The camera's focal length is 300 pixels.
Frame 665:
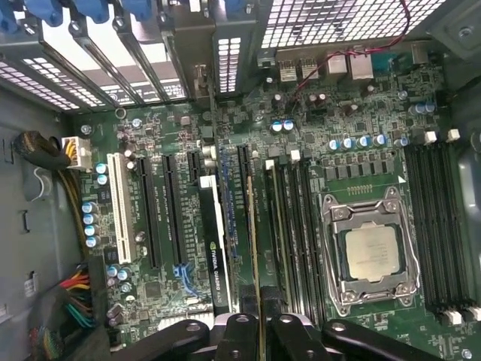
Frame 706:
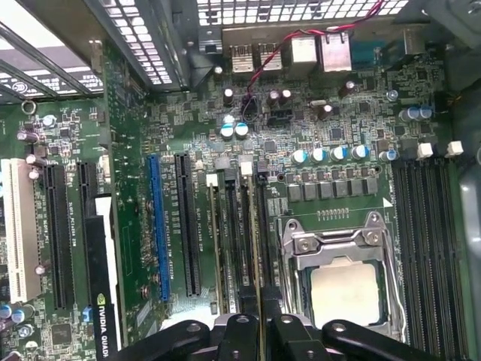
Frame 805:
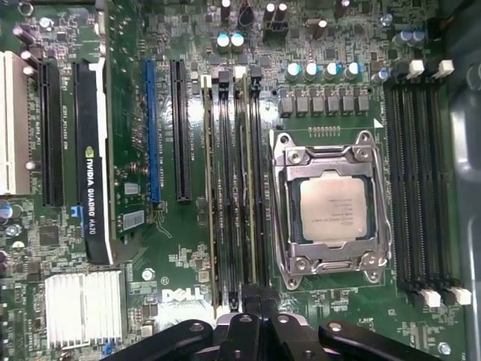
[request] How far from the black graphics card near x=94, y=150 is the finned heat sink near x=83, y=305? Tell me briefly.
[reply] 0.107 m
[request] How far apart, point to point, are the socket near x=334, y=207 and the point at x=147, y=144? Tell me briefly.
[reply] Best guess: 0.124 m.
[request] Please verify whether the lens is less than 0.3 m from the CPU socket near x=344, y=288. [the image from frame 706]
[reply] yes
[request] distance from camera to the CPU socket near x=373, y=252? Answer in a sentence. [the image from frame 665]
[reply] The depth is 0.246 m.
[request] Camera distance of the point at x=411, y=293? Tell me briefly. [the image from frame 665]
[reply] 0.251 m or so.
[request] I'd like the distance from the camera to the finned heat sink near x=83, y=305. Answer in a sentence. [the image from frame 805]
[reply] It's 0.178 m away.
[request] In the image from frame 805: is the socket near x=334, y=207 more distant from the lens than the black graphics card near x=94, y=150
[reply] yes
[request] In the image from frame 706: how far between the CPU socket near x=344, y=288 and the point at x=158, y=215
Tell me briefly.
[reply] Roughly 0.128 m.
